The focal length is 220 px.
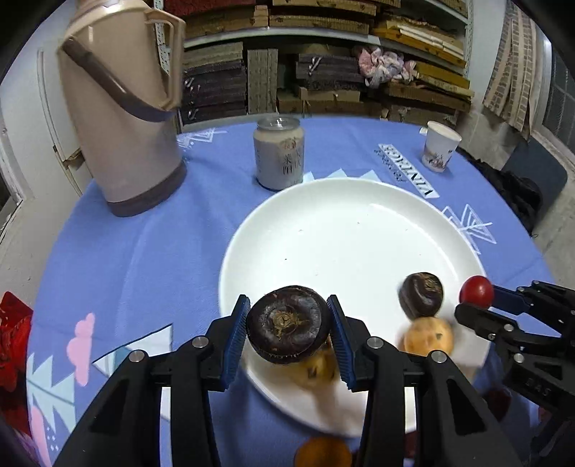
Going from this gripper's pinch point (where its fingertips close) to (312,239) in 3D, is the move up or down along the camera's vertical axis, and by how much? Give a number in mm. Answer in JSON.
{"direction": "up", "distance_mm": 40}

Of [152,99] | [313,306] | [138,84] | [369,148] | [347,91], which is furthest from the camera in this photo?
[347,91]

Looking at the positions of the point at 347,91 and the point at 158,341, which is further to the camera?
the point at 347,91

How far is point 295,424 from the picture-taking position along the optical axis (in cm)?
12.5

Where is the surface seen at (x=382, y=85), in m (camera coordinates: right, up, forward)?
(0.526, 0.892, 0.916)

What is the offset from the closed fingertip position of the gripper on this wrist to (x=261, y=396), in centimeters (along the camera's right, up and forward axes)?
(-2.1, -8.2, 0.9)

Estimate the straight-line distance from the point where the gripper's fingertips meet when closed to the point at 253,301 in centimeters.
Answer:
5.5

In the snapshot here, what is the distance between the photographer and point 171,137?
0.27 metres

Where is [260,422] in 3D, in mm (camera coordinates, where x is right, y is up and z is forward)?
(-21, -134, 126)

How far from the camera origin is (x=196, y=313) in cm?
18.4

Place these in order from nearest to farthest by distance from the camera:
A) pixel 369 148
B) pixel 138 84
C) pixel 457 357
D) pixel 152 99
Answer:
pixel 457 357, pixel 138 84, pixel 152 99, pixel 369 148

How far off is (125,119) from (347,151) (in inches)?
14.11

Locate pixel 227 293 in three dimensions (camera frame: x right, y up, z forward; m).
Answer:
(-0.046, -0.037, 0.159)

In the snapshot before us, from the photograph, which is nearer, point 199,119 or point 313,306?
point 313,306

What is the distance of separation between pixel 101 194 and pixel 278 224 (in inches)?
14.76

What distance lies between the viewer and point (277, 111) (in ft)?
3.63

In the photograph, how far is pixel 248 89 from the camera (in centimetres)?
98.8

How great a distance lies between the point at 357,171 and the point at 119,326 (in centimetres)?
38.1

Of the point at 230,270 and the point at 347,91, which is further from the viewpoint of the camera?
the point at 347,91

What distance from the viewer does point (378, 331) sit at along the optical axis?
168mm

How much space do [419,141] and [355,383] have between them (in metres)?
0.56

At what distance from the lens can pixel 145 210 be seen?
0.911 feet

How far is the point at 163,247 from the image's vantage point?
233 mm

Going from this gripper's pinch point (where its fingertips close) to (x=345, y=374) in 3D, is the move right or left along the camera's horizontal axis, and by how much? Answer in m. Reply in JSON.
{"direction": "right", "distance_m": 0.022}

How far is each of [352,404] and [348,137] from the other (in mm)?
446

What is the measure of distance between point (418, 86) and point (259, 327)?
4.752 ft

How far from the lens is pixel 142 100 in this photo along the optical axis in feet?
0.56
